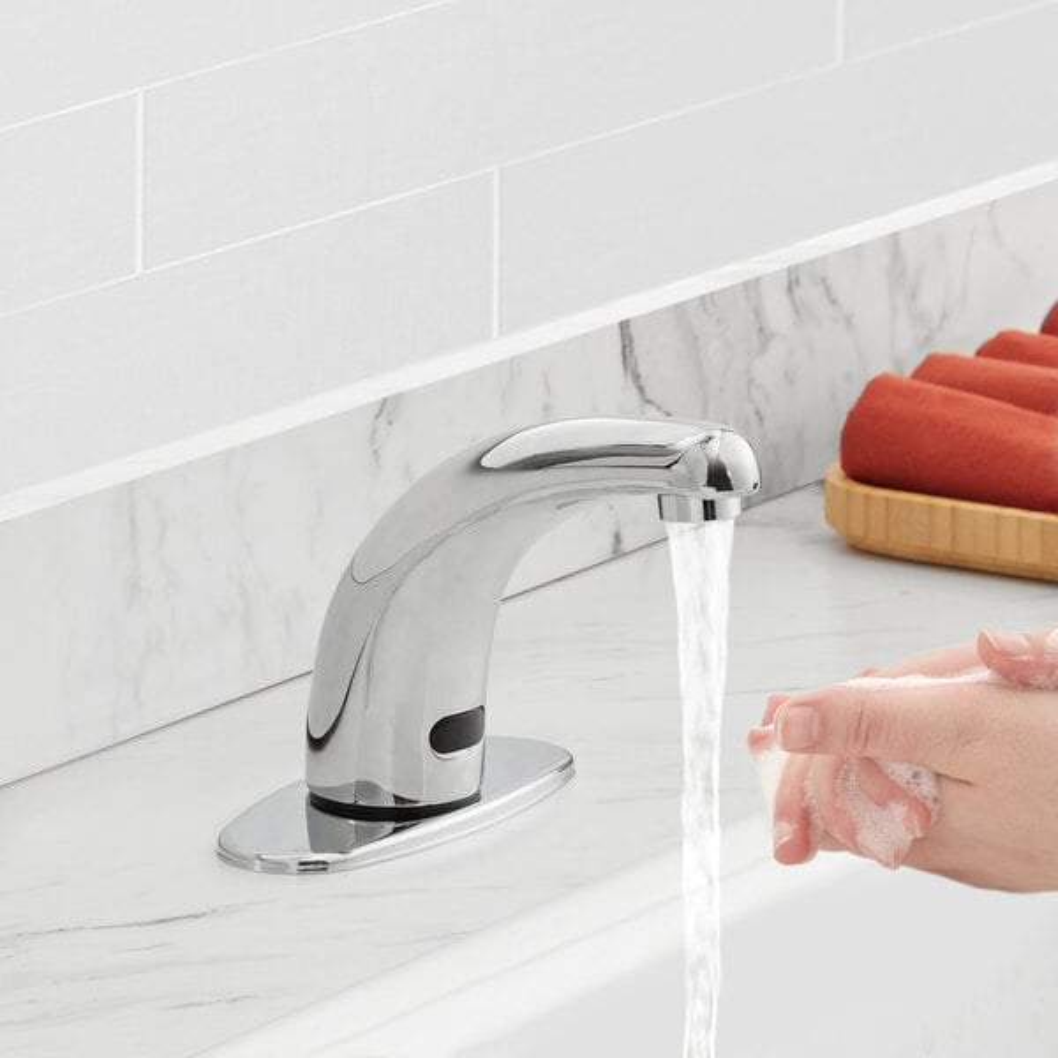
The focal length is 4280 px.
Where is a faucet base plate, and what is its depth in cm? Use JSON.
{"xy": [376, 841], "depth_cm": 163.0}
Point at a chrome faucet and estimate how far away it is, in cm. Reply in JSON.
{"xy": [447, 630], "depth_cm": 162.0}
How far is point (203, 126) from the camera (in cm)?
169.2
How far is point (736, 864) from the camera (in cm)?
164.3
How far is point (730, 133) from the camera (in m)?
1.968
